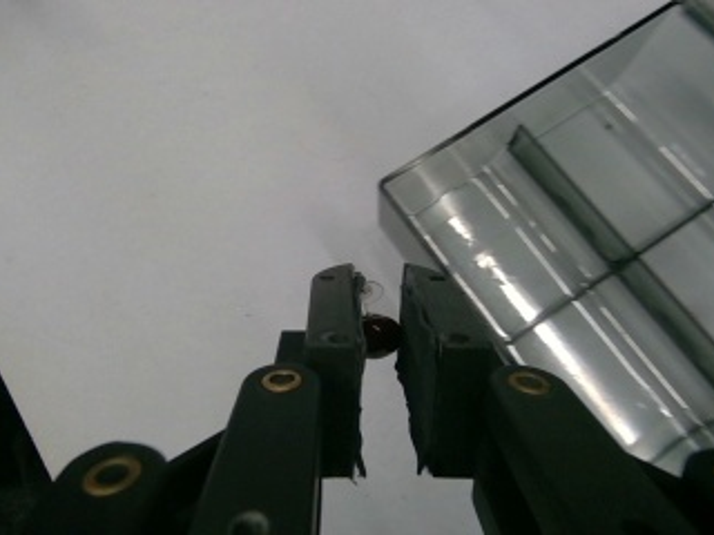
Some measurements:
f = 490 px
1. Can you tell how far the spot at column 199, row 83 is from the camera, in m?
0.215 meters
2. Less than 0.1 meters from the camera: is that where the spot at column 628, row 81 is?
No
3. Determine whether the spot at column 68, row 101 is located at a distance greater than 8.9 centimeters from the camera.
Yes
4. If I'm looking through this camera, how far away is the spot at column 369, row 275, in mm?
188 millimeters
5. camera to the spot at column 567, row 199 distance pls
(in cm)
19.3 centimeters
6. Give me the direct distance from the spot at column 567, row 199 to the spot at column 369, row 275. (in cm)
8.3 centimeters
